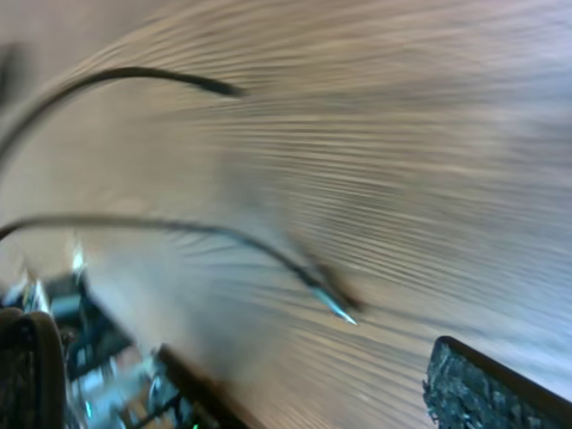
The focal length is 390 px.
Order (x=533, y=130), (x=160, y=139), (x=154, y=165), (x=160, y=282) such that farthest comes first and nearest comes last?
1. (x=160, y=282)
2. (x=154, y=165)
3. (x=160, y=139)
4. (x=533, y=130)

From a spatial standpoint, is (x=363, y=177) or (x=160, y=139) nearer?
(x=363, y=177)

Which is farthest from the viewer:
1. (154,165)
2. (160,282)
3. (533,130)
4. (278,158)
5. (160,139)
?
(160,282)

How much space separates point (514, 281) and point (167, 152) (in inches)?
10.64

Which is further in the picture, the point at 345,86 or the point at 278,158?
the point at 278,158

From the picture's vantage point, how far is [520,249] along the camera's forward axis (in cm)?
14.4

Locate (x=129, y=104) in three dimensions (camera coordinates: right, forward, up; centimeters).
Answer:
(-15.2, 36.2, 10.7)

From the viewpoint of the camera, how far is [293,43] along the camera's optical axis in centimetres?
19.1

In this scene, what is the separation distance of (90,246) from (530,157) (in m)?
0.703

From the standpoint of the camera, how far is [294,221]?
231 mm

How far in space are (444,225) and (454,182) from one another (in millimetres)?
18

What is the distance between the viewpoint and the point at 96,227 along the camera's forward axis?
605 millimetres

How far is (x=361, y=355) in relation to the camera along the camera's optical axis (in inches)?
8.71

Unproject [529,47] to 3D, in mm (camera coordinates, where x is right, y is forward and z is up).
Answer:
(74, 125, 51)

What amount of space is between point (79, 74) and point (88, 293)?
0.517 metres

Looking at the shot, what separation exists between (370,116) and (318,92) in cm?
3.2

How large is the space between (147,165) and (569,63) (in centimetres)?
33.3

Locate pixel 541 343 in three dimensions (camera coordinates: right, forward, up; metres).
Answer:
(0.092, 0.149, -0.046)

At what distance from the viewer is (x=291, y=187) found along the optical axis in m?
0.223

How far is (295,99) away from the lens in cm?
20.2

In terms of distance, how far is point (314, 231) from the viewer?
0.220m

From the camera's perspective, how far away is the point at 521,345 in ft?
0.506
